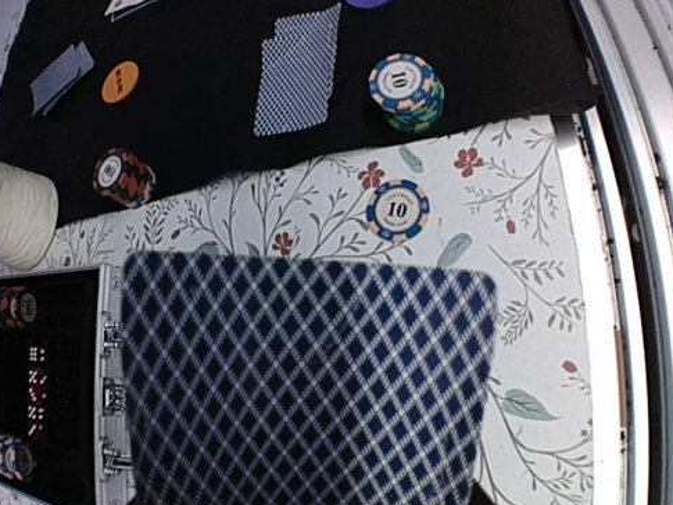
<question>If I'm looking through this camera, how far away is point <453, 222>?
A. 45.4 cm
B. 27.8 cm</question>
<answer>B. 27.8 cm</answer>
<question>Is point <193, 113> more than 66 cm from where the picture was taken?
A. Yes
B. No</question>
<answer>B. No</answer>
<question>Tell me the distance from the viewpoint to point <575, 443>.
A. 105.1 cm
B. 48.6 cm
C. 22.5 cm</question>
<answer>C. 22.5 cm</answer>
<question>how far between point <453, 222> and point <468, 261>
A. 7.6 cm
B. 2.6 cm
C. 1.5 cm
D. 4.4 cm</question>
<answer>B. 2.6 cm</answer>
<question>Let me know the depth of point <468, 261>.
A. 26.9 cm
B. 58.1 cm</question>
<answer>A. 26.9 cm</answer>
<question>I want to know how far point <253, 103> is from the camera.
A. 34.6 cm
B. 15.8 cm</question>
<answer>A. 34.6 cm</answer>
